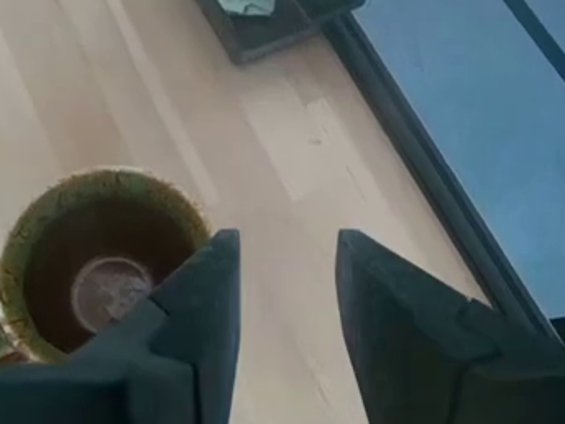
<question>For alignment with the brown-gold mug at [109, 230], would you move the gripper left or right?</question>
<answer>left</answer>
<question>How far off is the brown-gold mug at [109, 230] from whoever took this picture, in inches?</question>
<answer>12.1 inches</answer>
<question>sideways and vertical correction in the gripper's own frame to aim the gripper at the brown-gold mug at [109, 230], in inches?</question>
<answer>left by 3.1 inches and down by 3.4 inches</answer>
